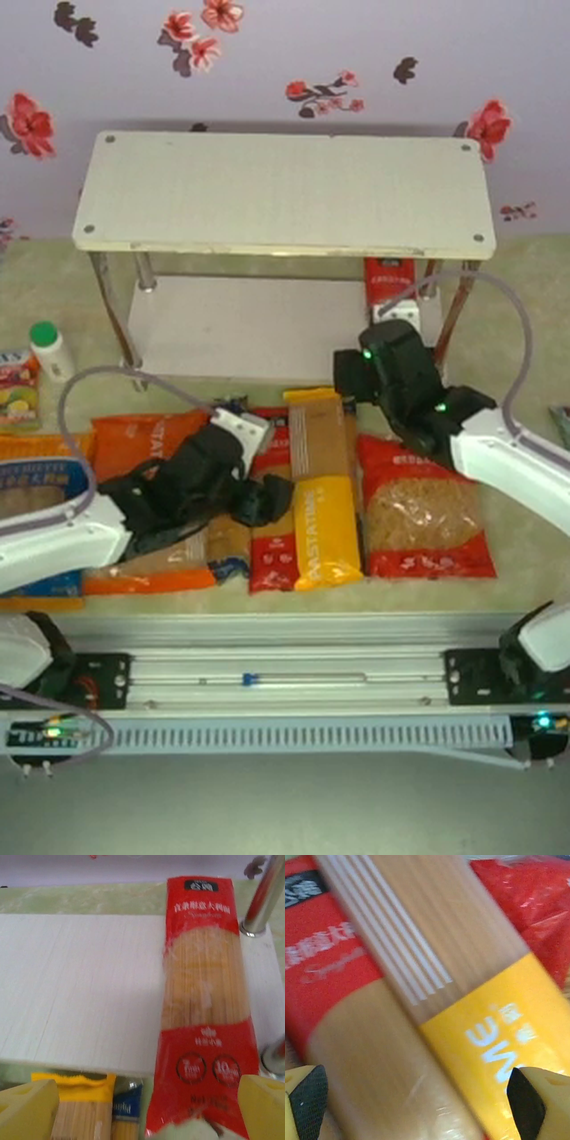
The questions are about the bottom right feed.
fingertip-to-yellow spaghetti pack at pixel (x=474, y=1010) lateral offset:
2.9 cm right
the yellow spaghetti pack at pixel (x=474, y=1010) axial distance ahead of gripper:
5.6 cm
